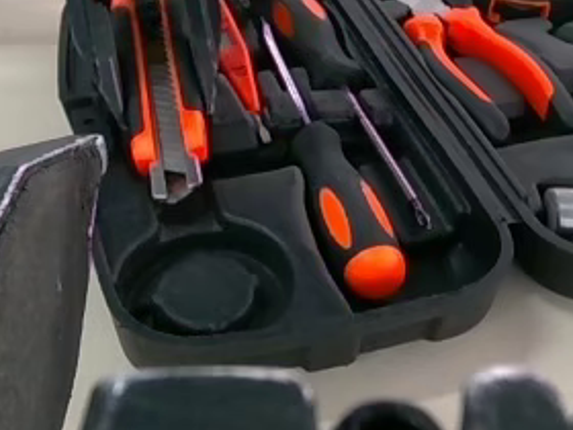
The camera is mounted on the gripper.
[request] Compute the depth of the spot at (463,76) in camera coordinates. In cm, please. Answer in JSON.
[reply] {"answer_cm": 35.6}
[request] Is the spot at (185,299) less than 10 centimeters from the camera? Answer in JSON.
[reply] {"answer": false}
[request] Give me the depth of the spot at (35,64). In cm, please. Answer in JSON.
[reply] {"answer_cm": 40.2}
